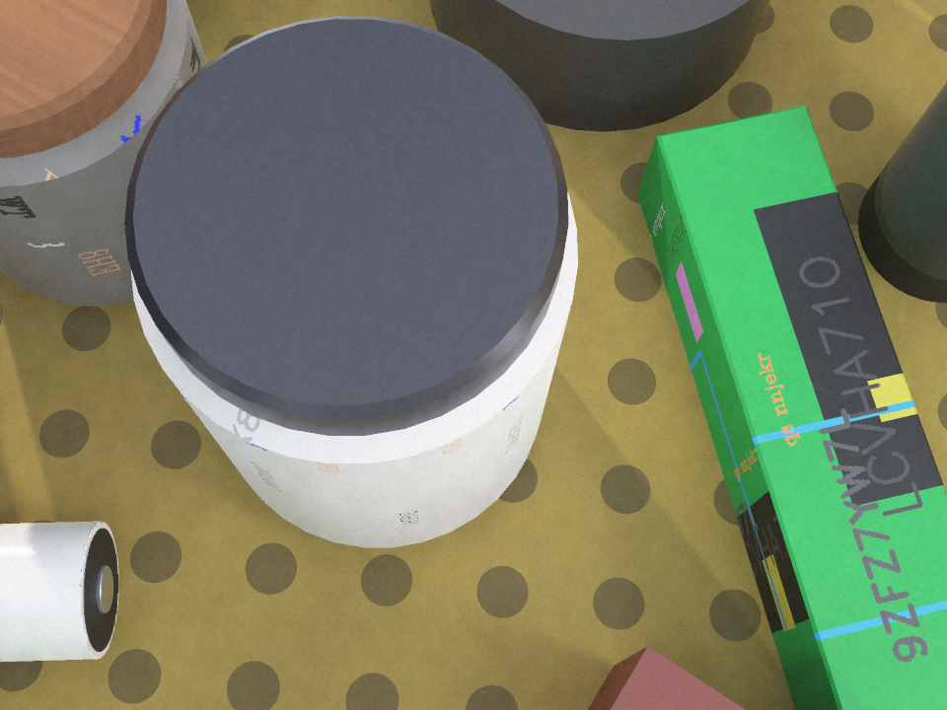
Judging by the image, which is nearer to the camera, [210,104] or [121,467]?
[210,104]

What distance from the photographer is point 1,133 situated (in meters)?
0.246

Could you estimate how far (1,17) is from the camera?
251mm

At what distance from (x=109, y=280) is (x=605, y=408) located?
0.444 ft

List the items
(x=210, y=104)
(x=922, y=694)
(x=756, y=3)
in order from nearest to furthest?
(x=210, y=104), (x=922, y=694), (x=756, y=3)

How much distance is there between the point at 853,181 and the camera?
353mm

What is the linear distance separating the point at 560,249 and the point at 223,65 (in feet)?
0.234

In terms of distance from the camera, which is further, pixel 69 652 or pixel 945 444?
pixel 945 444

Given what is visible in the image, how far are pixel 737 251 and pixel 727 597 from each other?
0.292 ft

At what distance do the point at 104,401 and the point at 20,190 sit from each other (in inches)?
3.17

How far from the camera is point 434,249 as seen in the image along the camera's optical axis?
0.701 ft

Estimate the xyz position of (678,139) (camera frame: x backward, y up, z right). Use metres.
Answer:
(-0.316, 0.056, 0.053)

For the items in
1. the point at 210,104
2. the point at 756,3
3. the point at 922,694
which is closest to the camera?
the point at 210,104

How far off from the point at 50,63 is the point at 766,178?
0.175m

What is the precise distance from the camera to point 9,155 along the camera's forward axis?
0.255 meters

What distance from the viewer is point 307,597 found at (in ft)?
1.027

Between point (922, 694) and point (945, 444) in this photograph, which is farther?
point (945, 444)

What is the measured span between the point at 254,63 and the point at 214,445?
0.130m

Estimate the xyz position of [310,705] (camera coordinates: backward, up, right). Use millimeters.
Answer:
(-305, -88, -41)

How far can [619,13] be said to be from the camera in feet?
1.028

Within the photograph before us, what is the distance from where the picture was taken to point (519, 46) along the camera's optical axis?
0.326 m

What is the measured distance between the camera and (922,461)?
29.0 centimetres

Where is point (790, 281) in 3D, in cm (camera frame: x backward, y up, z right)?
(-30.4, 1.8, 7.9)
